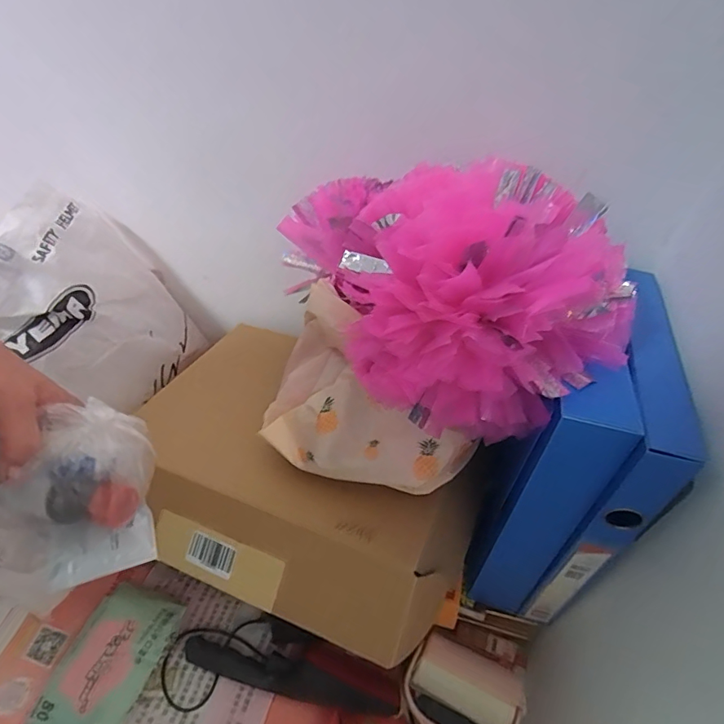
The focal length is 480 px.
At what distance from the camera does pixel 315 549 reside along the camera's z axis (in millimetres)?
423

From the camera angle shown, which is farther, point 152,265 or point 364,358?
point 152,265

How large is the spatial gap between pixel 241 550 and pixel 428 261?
1.024 ft

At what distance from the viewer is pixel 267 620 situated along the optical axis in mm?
576

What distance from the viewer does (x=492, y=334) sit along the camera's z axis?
0.320 meters

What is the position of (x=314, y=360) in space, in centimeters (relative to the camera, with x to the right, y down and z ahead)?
(-4.8, -0.1, 48.0)

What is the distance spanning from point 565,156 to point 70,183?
61.2 cm

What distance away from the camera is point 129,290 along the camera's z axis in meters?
0.605

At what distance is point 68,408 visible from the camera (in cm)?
33.6

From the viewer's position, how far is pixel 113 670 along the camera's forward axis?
504 mm

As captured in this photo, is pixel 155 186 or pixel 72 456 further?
pixel 155 186

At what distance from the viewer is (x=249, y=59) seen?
458 millimetres

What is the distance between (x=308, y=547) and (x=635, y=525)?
0.269 meters

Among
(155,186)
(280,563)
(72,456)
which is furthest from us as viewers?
(155,186)

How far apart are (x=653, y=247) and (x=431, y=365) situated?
272 millimetres

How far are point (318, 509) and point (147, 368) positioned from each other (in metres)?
0.304

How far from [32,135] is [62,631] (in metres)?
0.601

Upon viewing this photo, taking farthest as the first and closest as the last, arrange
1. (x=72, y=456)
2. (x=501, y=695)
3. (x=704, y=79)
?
1. (x=501, y=695)
2. (x=72, y=456)
3. (x=704, y=79)

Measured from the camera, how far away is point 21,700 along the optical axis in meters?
0.508

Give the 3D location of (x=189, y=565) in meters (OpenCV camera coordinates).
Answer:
(-0.164, 0.193, 0.455)

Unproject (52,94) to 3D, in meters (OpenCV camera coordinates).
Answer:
(-0.373, -0.323, 0.577)

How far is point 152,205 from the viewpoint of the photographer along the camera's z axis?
2.107 feet

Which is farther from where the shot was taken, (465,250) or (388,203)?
(388,203)
